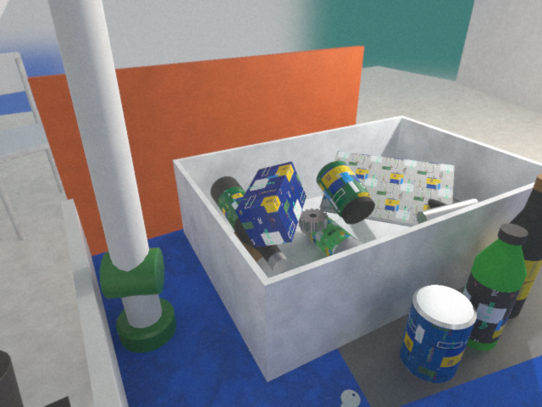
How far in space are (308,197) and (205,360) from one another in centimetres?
49.6

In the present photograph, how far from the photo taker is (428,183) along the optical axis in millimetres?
690

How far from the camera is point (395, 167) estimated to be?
72.7 cm

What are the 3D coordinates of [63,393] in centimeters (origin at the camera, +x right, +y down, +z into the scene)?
(-67.0, 61.0, 117.2)

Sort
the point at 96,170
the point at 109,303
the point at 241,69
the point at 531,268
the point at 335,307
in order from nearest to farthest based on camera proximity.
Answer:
1. the point at 96,170
2. the point at 335,307
3. the point at 531,268
4. the point at 109,303
5. the point at 241,69

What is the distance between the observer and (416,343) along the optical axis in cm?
46.5

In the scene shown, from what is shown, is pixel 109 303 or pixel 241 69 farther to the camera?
pixel 241 69

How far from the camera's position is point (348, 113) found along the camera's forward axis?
3.775 ft

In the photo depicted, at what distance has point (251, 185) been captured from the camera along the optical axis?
601 mm

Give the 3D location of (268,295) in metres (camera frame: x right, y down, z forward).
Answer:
(-0.002, 0.104, 0.410)

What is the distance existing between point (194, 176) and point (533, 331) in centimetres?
63.4

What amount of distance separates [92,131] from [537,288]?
733 millimetres

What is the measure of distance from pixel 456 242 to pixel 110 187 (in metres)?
0.497

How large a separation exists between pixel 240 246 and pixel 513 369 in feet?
1.347

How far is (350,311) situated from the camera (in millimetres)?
503

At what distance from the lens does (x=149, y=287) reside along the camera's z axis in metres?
0.478

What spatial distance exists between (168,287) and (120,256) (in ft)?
0.652

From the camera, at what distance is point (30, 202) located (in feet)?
7.434

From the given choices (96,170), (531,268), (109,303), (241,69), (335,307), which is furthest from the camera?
(241,69)

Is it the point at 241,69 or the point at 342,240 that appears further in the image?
the point at 241,69

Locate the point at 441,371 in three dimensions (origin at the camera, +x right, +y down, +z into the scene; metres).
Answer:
(0.218, 0.214, 0.464)

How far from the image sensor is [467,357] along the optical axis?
1.687 ft
